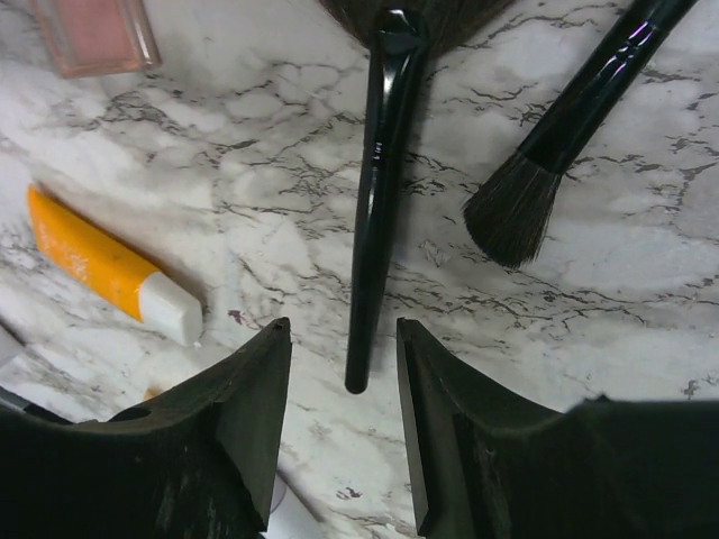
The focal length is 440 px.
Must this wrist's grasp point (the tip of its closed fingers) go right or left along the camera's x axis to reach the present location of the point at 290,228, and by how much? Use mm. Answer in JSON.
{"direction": "left", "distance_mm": 24}

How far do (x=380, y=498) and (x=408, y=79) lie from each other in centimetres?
23.5

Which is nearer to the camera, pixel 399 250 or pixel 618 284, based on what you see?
pixel 618 284

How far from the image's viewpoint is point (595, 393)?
0.545ft

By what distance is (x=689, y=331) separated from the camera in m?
0.141

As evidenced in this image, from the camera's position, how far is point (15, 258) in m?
0.289

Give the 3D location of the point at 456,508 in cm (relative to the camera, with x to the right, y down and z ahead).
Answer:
(1.5, 3.7, 6.8)

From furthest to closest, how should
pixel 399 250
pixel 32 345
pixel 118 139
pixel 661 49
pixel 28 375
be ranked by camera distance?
pixel 28 375, pixel 32 345, pixel 118 139, pixel 399 250, pixel 661 49

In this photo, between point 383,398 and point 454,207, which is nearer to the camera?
point 454,207

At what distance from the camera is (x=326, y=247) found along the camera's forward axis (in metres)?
0.181

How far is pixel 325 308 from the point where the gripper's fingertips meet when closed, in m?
0.051

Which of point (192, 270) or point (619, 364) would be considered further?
point (192, 270)

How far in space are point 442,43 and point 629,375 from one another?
130 millimetres

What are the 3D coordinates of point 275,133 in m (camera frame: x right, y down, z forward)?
(-0.032, -0.052, 0.163)

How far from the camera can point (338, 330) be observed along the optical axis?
0.204 meters

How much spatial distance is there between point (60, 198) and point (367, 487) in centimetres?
23.9

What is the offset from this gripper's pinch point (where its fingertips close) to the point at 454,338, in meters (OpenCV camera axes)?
(0.043, 0.007, 0.031)

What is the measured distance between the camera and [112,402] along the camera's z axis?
1.132ft

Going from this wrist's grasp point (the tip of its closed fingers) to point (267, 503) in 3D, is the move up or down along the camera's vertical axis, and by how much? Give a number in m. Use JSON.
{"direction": "down", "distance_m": 0.042}

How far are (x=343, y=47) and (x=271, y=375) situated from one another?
0.335 ft

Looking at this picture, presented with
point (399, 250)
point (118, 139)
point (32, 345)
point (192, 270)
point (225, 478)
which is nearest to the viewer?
point (225, 478)

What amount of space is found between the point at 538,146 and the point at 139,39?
5.63 inches

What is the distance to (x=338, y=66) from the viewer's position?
14.1cm

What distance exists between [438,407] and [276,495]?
241 millimetres

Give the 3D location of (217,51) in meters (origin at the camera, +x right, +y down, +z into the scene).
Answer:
(-0.052, -0.079, 0.155)

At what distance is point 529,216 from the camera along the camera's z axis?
13.2 cm

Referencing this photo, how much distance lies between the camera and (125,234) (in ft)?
0.750
